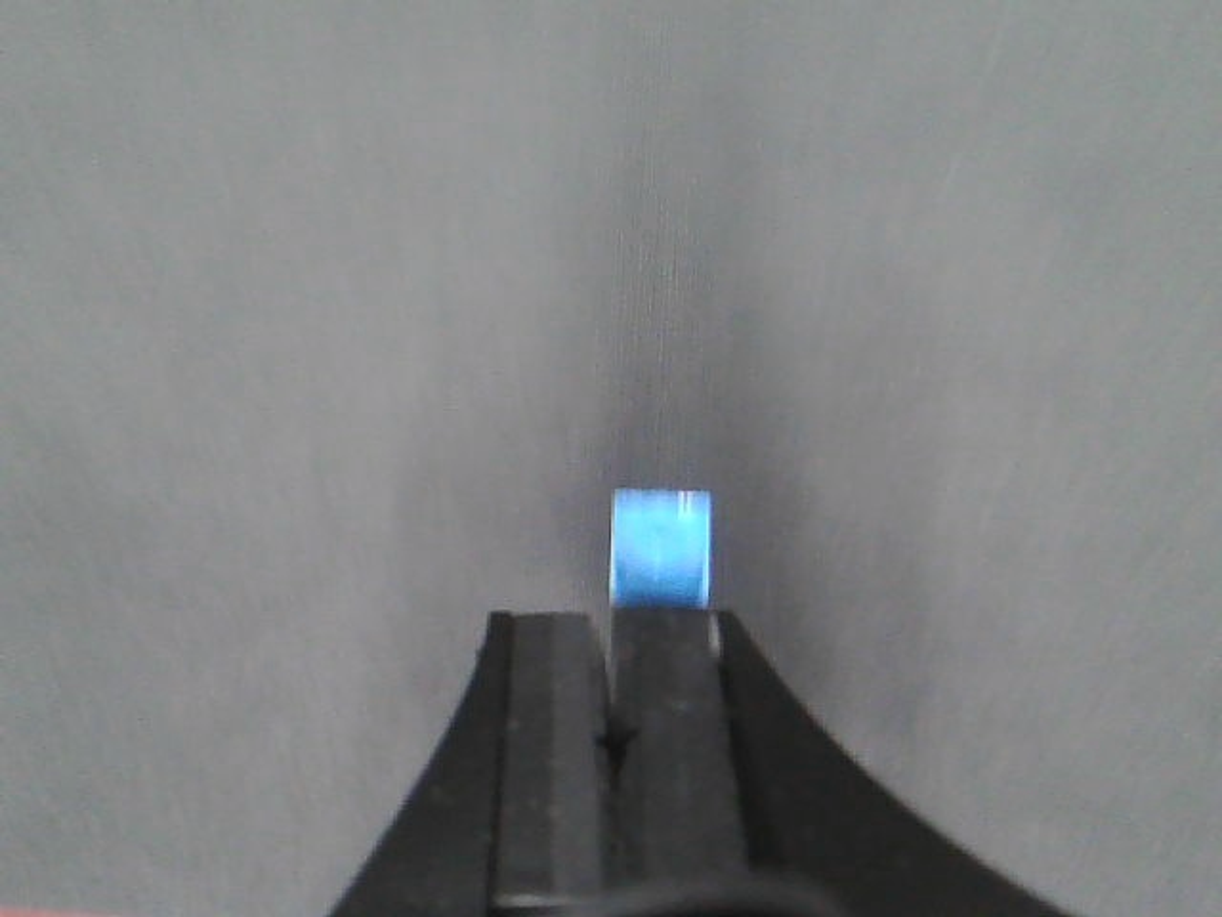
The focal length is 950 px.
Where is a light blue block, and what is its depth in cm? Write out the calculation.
Pixel: (659, 526)
Opposite edges: (612, 547), (709, 549)
Size in pixels = sqrt((709 - 612)^2 + (549 - 547)^2) = 97 px
Actual size ≈ 1.2 cm
Distance from the camera = focal length * actual size / size in pixels = 950 * 1.2 / 97 = 11.8 cm
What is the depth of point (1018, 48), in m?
0.380
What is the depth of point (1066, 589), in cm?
32.2
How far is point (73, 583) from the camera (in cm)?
33.5
